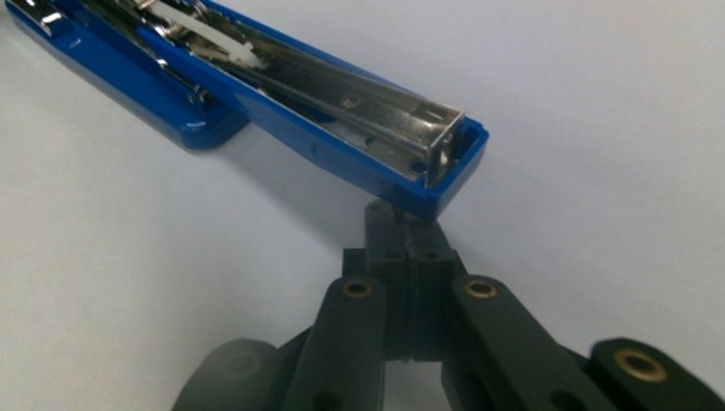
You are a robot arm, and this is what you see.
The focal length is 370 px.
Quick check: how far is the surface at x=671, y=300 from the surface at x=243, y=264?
About 5 inches.
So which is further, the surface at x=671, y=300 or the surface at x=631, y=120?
The surface at x=631, y=120.
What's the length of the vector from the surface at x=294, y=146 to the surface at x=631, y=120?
About 5 inches.
